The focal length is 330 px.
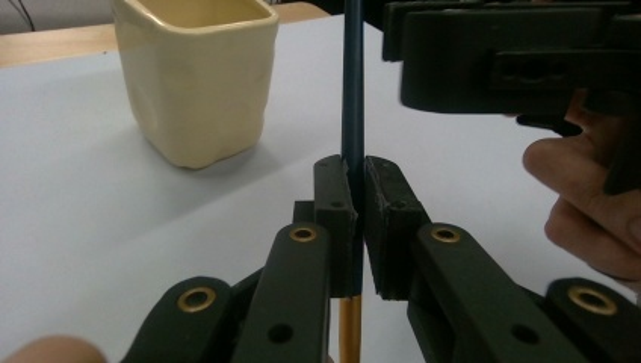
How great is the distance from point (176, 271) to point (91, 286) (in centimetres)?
4.4

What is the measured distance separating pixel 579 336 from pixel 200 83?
0.660ft

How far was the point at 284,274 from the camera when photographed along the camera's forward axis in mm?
62

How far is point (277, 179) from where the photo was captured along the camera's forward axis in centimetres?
26.9

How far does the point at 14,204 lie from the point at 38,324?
84mm

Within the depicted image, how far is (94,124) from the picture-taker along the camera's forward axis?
10.31 inches

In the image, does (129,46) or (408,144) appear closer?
(129,46)

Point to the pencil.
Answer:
(351, 91)

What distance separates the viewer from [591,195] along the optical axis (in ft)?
0.417

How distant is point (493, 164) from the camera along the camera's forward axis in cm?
35.4

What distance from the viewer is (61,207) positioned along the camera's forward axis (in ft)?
0.684

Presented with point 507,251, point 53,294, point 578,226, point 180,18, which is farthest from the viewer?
point 507,251

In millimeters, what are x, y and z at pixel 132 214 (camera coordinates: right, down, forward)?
(-125, 21, 217)

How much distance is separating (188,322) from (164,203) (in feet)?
0.640

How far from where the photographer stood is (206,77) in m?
0.196

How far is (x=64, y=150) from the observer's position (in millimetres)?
239

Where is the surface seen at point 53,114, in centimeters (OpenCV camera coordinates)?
(-21.3, -5.4, 26.0)
